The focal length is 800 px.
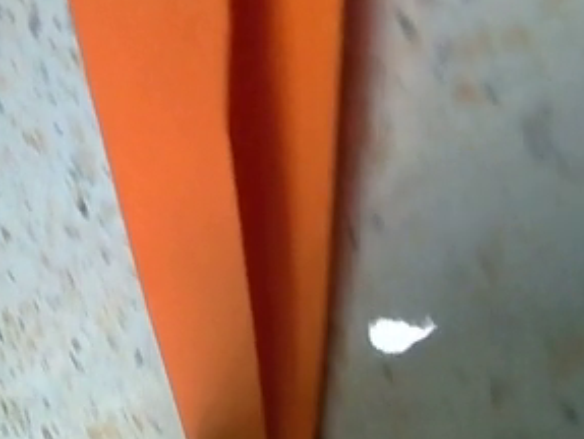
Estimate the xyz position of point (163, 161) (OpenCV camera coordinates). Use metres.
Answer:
(-0.014, -0.006, 0.087)

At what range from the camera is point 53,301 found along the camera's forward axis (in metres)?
0.119

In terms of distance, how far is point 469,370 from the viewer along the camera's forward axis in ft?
0.233

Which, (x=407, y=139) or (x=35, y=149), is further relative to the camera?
(x=35, y=149)

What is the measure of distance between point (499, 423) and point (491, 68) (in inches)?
1.16

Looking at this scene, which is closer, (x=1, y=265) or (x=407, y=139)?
(x=407, y=139)

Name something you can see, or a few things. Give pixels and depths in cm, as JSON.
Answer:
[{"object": "small white fleck", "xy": [399, 334], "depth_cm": 7.5}]

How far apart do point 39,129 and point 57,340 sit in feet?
0.108

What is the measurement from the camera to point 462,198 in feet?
0.224

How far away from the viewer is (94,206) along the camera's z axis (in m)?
0.106

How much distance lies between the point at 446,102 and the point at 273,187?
1.9cm

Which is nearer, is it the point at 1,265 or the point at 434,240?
the point at 434,240

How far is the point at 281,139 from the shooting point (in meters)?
0.077

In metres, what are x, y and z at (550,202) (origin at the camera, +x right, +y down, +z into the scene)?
(0.019, -0.001, 0.064)

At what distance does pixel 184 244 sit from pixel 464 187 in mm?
32

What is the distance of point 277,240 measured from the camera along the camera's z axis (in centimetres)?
7.9

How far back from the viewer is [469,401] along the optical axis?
7.1cm

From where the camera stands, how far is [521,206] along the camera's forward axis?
0.214 feet
